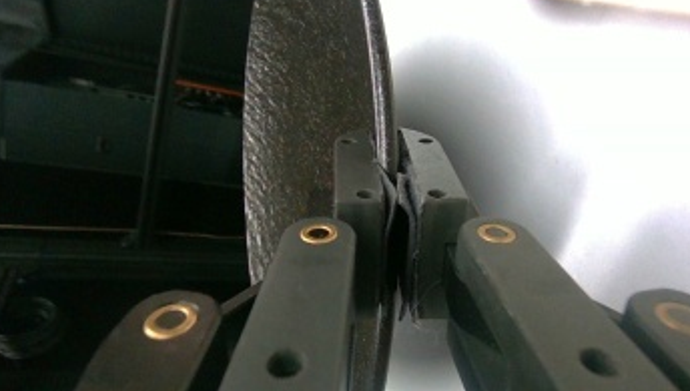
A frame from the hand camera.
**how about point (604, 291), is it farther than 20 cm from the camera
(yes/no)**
No.

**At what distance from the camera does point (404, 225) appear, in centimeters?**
Looks like 9.6 cm.

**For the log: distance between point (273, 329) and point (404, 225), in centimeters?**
Straight line: 4.5 cm.

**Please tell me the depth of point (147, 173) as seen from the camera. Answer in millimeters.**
Approximately 1163 mm.

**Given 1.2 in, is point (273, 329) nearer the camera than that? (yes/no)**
No.

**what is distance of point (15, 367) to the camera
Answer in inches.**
Roughly 39.6 in from the viewpoint.

